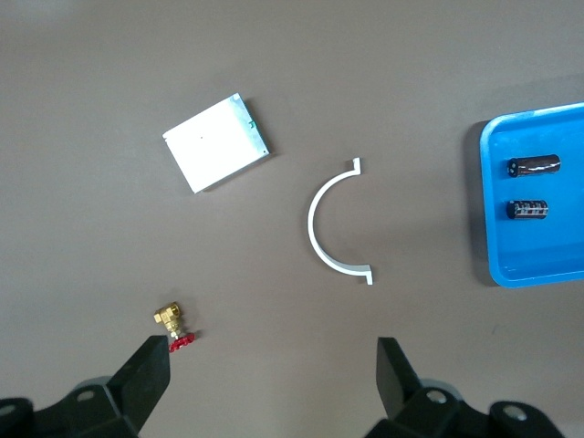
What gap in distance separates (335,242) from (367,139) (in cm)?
17.0

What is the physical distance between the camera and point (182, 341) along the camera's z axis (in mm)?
590

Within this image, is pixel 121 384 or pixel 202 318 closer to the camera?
pixel 121 384

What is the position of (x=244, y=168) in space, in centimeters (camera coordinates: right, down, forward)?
(-8.1, -8.7, 56.1)

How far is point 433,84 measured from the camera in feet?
1.75

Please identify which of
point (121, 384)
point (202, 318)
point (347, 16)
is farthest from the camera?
point (202, 318)

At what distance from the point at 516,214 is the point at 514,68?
0.22 meters

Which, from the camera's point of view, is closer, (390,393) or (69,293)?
(390,393)

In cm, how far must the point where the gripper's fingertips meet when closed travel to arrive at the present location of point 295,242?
41.6

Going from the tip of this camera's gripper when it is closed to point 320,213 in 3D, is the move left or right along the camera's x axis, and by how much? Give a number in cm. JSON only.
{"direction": "right", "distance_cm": 5.2}

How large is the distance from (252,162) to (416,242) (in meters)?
0.29

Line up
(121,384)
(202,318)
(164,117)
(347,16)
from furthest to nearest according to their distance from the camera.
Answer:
(202,318), (164,117), (347,16), (121,384)

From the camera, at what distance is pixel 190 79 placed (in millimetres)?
546

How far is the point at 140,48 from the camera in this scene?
542 mm

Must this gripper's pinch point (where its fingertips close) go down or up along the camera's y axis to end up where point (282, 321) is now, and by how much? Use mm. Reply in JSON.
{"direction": "down", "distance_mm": 106}

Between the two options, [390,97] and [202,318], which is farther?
[202,318]

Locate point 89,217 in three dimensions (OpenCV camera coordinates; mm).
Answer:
(-343, -9, 587)

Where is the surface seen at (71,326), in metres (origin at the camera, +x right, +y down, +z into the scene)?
(-0.395, 0.183, 0.620)

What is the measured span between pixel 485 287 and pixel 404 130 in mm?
291

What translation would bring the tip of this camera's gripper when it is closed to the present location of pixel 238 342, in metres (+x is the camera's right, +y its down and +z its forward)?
(-0.087, 0.145, 0.448)

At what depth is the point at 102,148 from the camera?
568 mm

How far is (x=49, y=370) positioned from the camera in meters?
0.64

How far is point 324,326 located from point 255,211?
22.6cm

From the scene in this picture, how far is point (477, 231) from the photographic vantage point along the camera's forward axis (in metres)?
0.56

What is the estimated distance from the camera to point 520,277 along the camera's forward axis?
54.3 cm

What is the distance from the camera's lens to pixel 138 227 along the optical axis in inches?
23.10

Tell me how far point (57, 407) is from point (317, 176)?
48.5 cm
